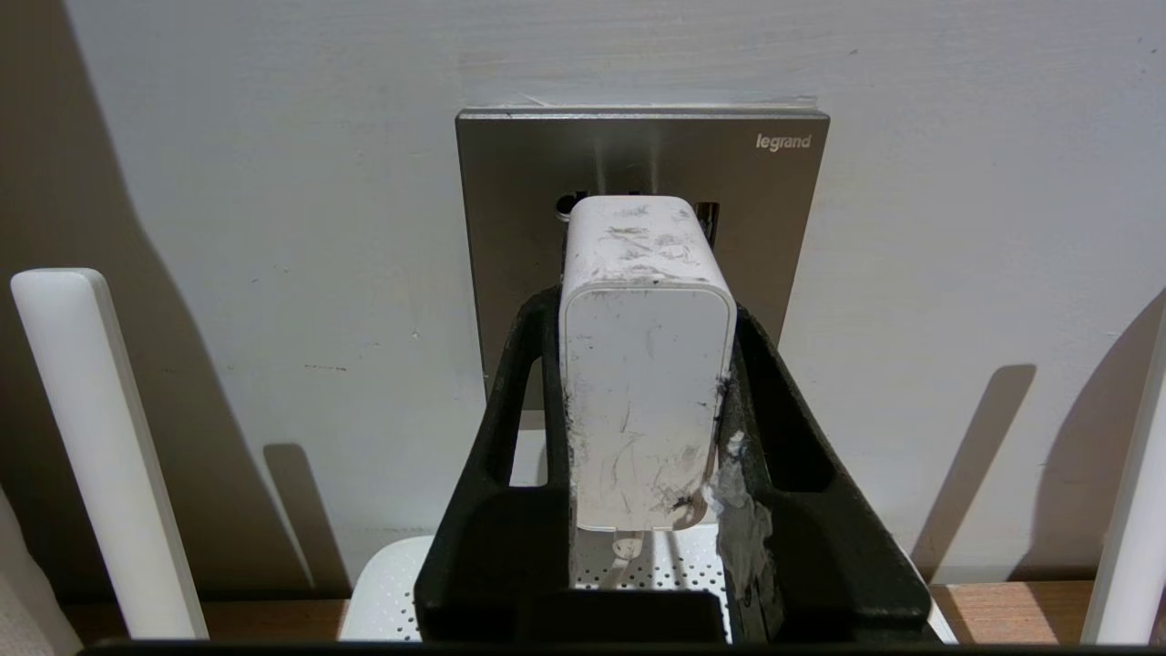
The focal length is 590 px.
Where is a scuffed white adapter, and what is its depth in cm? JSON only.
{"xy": [647, 374], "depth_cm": 11.2}
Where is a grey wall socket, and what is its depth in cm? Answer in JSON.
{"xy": [774, 210], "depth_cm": 15.2}
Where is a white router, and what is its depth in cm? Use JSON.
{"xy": [392, 592], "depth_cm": 21.7}
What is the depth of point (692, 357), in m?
0.111
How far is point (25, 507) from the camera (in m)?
0.228
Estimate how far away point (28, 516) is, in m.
0.231
